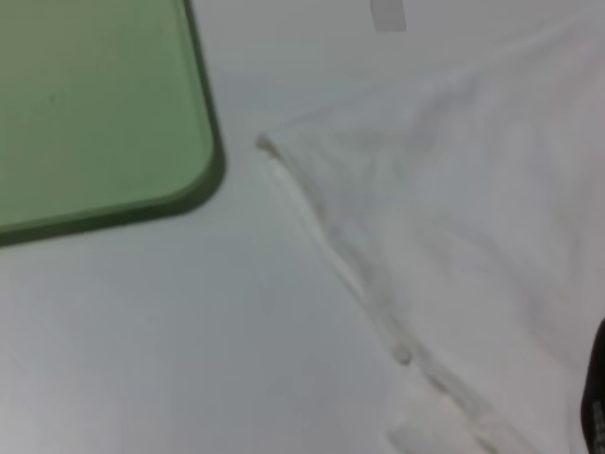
Exercise: find the lateral displacement from the fingertips to the white fabric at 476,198. Measure in mm.
Answer:
right 113
What forward advance puts the fingertips level with the white fabric? Measure in mm. Just the number.
Answer:
259
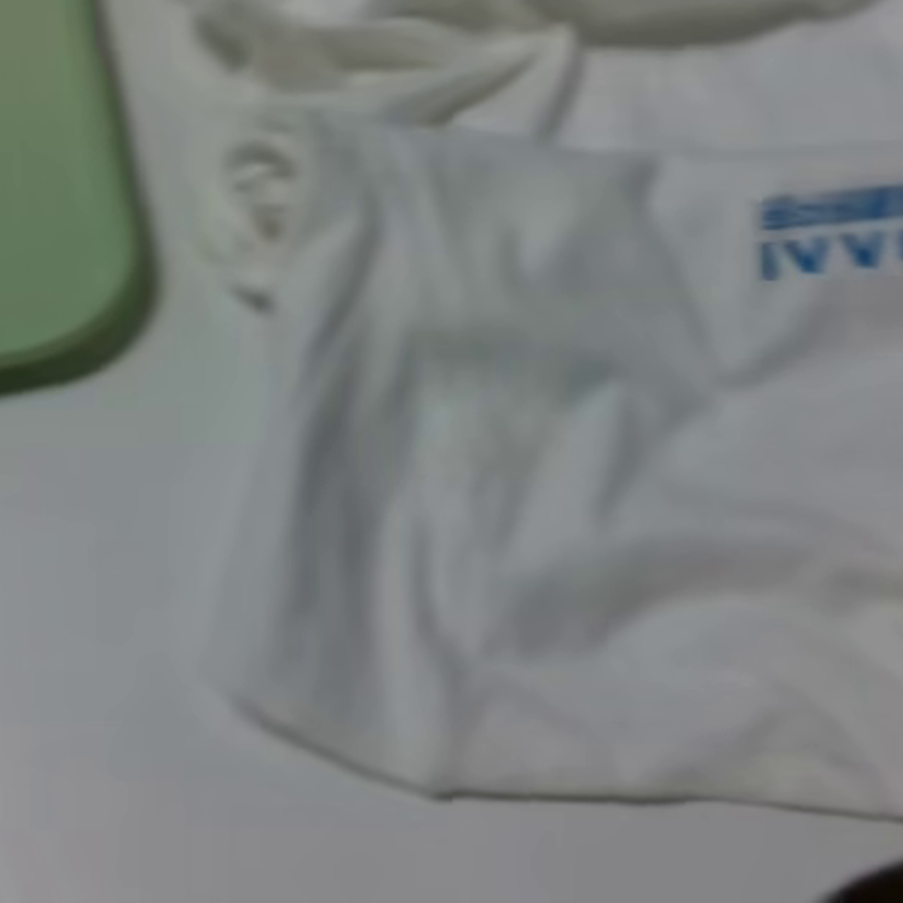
Exercise: find the lateral displacement from the fingertips to the white fabric at 623,516. Measure in mm.
Answer:
right 39
What forward advance puts the fingertips level with the white fabric at 623,516? Measure in mm. Just the number.
Answer:
231
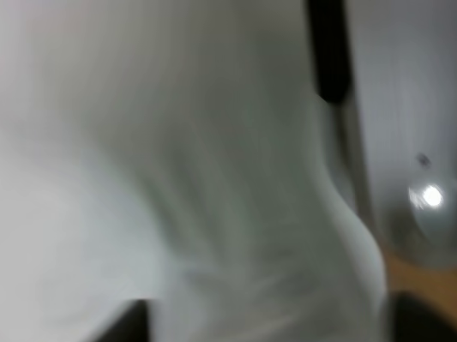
Exercise: find the lateral displacement from the fingertips to the white fabric at 147,163. Measure in mm.
Answer:
left 48
What forward advance puts the fingertips level with the white fabric at 147,163? Measure in mm. Just the number.
Answer:
119
